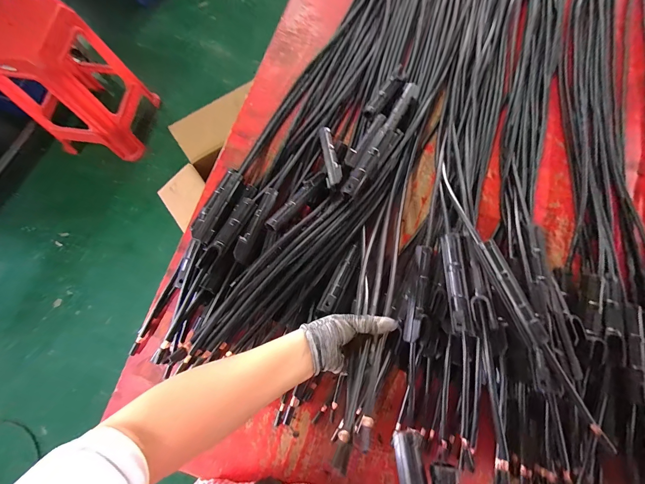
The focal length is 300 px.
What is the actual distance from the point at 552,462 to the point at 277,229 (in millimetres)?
528

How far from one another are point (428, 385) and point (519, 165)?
47.1 centimetres

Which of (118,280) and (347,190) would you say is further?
(118,280)

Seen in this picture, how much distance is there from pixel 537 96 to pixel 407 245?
0.463 m

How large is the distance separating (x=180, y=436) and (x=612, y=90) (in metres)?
1.029

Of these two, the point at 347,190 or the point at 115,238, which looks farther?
the point at 115,238

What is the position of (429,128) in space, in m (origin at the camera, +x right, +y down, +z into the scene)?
(0.238, -0.252, 0.656)

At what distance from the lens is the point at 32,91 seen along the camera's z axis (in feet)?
3.777

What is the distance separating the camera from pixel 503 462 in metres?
0.405

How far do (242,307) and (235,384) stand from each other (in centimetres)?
16.7

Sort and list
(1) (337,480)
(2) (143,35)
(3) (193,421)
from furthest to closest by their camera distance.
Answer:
(2) (143,35), (1) (337,480), (3) (193,421)

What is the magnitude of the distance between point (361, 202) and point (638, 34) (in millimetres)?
814

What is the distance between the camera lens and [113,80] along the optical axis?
1.457m

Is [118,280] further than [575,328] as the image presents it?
Yes

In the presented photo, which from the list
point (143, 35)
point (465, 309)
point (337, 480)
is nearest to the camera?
point (465, 309)

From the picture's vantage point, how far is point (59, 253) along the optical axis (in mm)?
1295

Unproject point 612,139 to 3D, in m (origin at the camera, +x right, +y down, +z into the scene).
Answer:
(0.620, -0.219, 0.634)

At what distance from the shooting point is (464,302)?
444 mm

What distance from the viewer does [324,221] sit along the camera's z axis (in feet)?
1.750

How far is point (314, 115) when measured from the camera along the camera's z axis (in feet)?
2.132

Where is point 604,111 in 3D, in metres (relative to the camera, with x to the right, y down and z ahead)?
(0.621, -0.287, 0.653)

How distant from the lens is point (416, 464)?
0.289 meters

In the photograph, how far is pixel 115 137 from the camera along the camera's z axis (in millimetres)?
1191
